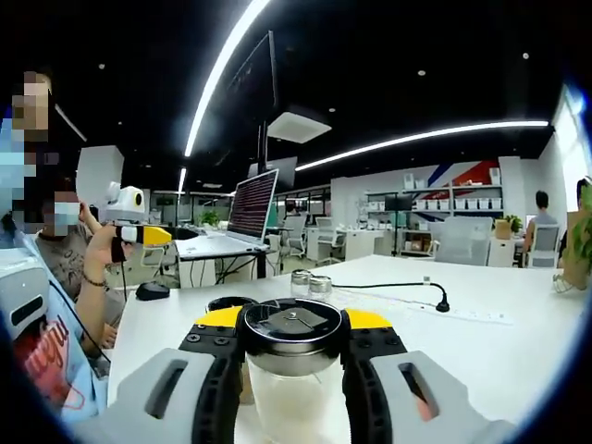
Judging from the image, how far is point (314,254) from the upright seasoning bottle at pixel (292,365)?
about 3.93 m

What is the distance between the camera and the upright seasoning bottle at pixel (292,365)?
about 0.07 m

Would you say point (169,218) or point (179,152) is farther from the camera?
point (169,218)

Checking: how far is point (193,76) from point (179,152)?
about 2.59 m

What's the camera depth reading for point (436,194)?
about 3.85 m

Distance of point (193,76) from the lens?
about 1.68 m

